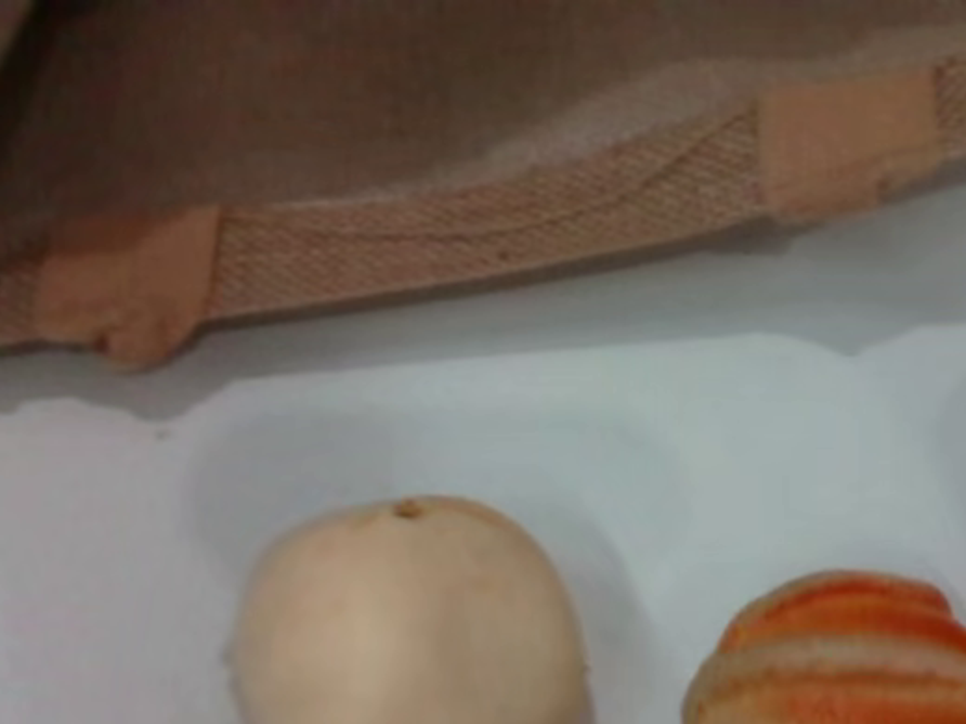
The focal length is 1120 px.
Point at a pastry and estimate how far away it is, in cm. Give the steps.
Location: (407, 667)
Opposite edges: (245, 722), (575, 612)
Apparent span = sqrt((575 - 245)^2 + (722 - 612)^2) = 348 px
Actual span: about 6.1 cm
Distance = focal length * actual span / apparent span = 1120 * 6.1 / 348 = 19.6 cm
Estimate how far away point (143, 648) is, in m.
0.241
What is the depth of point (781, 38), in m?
0.305
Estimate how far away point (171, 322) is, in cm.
26.3
